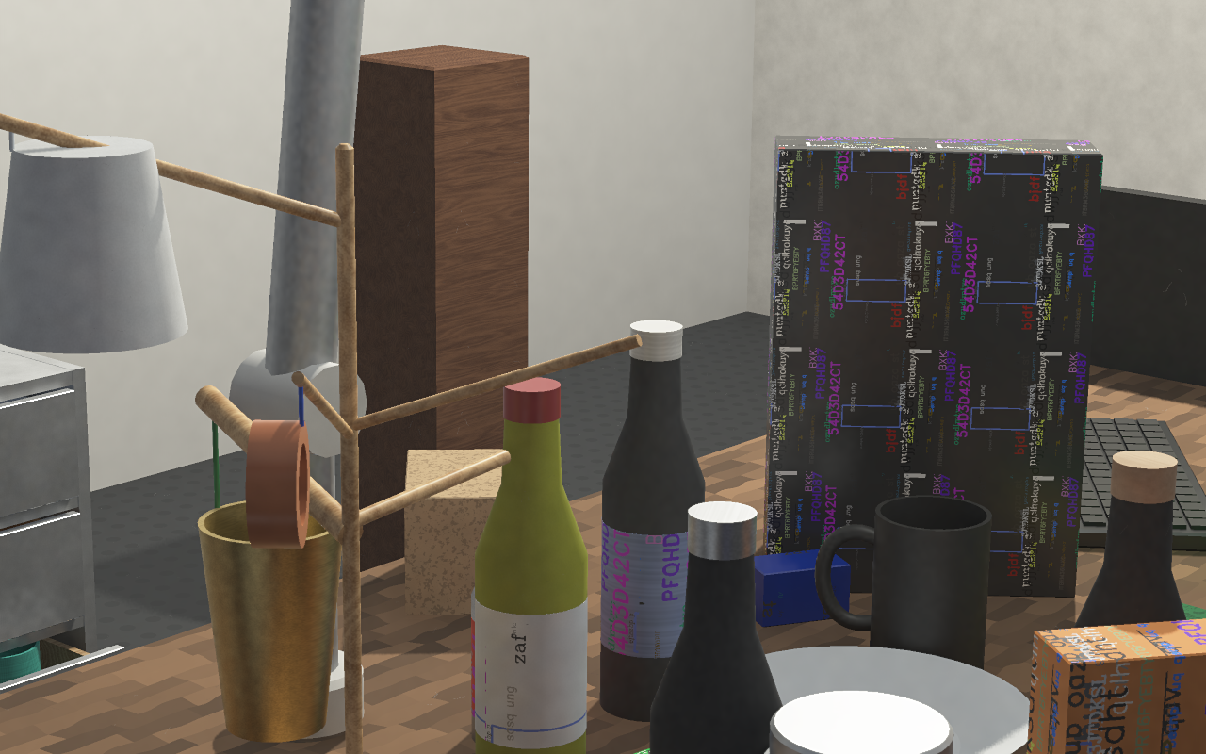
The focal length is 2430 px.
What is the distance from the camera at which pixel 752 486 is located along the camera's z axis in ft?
6.132

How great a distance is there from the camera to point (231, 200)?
439.2cm

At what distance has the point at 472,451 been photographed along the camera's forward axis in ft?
5.471

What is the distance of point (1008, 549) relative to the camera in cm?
162.6

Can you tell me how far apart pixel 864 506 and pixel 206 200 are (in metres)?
2.894

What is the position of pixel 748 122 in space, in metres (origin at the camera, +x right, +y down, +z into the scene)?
(0.333, -0.580, 5.542)

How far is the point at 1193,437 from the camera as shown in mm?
2015

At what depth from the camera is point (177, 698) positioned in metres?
1.446

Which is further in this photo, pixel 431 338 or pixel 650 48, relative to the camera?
pixel 650 48

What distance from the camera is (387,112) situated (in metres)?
3.329

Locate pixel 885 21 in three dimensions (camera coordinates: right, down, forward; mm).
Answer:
(612, -772, 5264)

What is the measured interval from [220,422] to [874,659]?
0.469 metres

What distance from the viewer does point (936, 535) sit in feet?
4.765

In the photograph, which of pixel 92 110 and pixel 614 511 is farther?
pixel 92 110

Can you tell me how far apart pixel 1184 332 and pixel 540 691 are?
42.61 inches

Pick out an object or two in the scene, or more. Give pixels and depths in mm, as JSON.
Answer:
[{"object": "bottle", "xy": [646, 527], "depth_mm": 1389}]

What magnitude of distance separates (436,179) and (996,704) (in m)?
1.996

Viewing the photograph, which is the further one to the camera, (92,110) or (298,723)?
(92,110)
